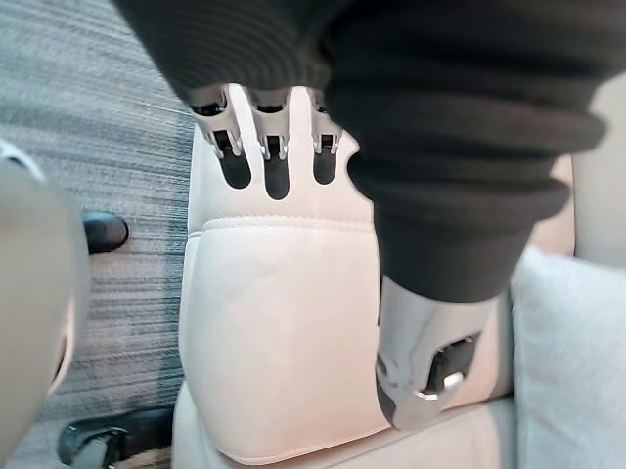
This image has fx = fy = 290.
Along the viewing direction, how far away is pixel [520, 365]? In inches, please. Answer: 13.4 inches.
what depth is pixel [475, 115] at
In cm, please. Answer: Looks like 4.5 centimetres.
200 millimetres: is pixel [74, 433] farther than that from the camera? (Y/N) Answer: Y
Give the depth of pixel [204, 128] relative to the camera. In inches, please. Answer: It's roughly 4.8 inches from the lens.
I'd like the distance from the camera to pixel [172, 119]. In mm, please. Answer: Roughly 557 millimetres.
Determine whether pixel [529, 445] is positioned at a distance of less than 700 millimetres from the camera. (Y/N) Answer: Y
